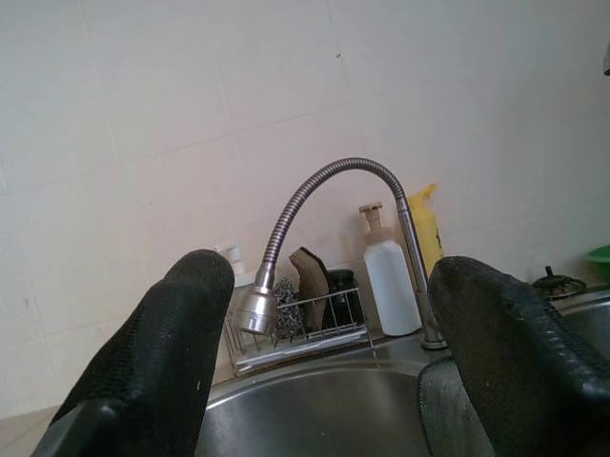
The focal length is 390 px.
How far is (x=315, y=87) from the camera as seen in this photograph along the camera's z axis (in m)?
0.609

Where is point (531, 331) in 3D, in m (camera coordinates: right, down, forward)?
(0.037, 0.017, 0.064)

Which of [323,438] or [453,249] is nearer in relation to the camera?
[323,438]

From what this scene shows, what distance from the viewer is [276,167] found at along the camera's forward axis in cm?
61.2

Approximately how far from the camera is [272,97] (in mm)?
611

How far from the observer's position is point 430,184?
1.974 ft

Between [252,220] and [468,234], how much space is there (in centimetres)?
33.6

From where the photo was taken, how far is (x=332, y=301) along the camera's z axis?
54.0cm

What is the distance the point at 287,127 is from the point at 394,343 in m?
0.359

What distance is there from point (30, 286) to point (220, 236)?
0.312m

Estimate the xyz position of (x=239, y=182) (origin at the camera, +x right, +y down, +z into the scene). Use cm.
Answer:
(-10.7, -7.6, 61.2)

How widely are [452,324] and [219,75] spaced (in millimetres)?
609

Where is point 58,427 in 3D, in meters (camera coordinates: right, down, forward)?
(-0.036, 0.028, 0.056)

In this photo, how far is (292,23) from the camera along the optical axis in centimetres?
60.6

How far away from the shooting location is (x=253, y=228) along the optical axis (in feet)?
2.008

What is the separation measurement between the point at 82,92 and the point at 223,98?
22.4 cm

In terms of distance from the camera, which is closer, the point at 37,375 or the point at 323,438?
the point at 323,438

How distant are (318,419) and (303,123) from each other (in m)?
0.425

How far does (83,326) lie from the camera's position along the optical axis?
0.610 metres

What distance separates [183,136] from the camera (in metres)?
0.612

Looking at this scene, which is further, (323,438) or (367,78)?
(367,78)
